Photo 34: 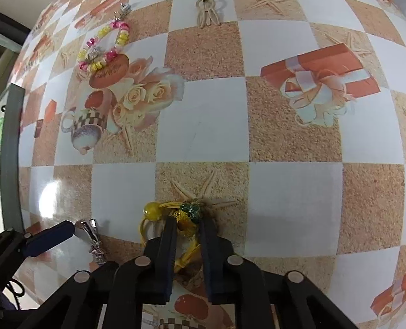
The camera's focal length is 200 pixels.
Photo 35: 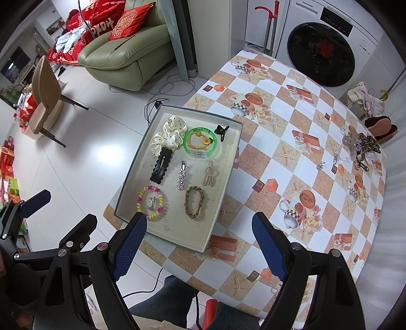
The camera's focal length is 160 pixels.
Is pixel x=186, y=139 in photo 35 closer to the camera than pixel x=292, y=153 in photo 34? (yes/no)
No
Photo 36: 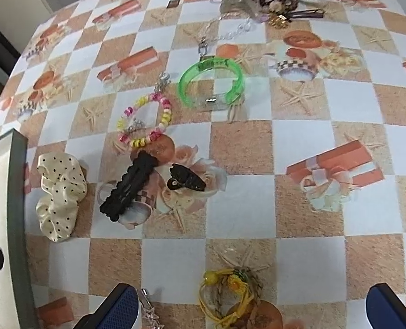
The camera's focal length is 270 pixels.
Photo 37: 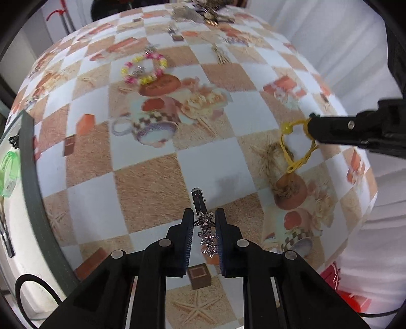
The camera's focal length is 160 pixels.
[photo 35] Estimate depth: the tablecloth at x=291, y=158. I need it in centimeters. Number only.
33.3
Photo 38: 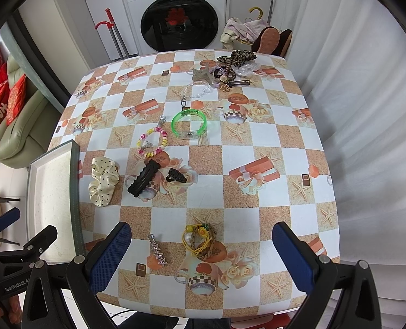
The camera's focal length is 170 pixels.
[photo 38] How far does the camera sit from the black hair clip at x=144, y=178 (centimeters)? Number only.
30.8
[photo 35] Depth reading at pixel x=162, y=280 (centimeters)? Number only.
78.1
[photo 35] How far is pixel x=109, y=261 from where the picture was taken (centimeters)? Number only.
6.5
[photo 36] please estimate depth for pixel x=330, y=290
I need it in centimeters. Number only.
20.5
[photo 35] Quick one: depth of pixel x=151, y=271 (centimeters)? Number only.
79.8
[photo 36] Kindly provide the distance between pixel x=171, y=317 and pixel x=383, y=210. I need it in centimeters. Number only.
23.4
